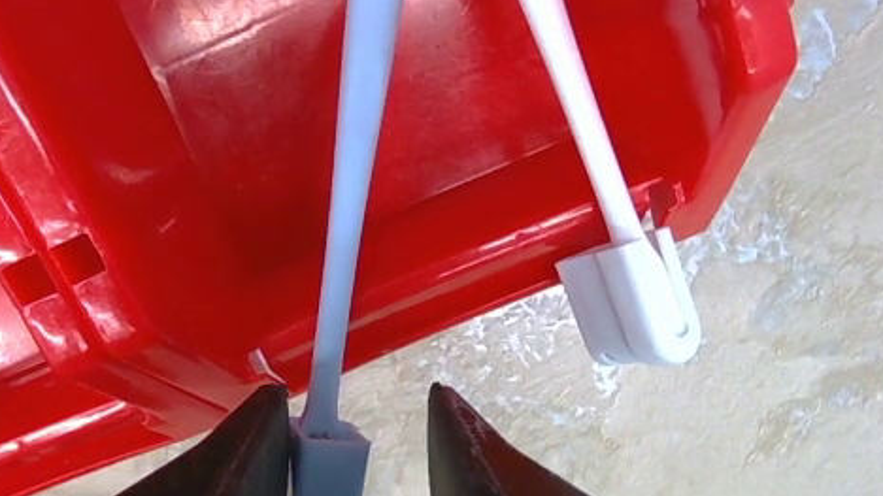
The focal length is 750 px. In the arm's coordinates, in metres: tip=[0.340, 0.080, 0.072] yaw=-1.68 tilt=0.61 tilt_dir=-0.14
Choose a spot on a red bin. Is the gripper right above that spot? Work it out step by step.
Red bin: pixel (29, 132)
Where the gripper would land: (357, 402)
Offset right in the image ~ -0.050 m
Offset up in the image ~ 0.053 m
Image right, in the arm's axes = (cos(yaw), sin(yaw)) = (cos(-1.68), sin(-1.68)) = (-0.109, -0.994)
Image up, in the arm's axes = (-sin(yaw), cos(yaw)) = (0.994, -0.109)
Move = offset right * image right + offset up * image up = -0.050 * (-0.109, -0.994) + 0.053 * (0.994, -0.109) = (0.058, 0.044) m
Target = tip + move = (0.340, 0.080) + (0.058, 0.044) = (0.398, 0.124) m
Length of the move = sqrt(0.058**2 + 0.044**2) = 0.073 m
Lined up (within 0.02 m)? 0.073 >= 0.02, so no
